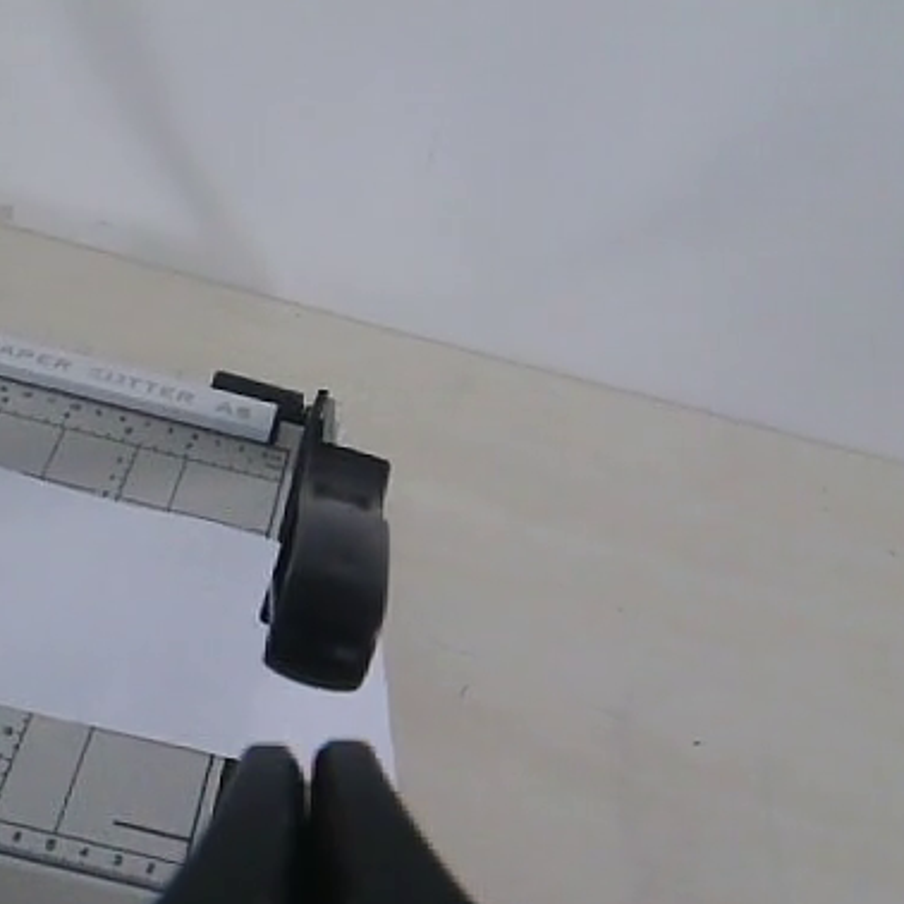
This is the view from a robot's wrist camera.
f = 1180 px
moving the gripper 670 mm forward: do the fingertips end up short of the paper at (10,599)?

No.

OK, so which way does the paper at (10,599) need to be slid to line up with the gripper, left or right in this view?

Right.

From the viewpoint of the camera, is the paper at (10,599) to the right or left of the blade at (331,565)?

Left.

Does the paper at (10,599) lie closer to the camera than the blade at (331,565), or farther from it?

Farther.

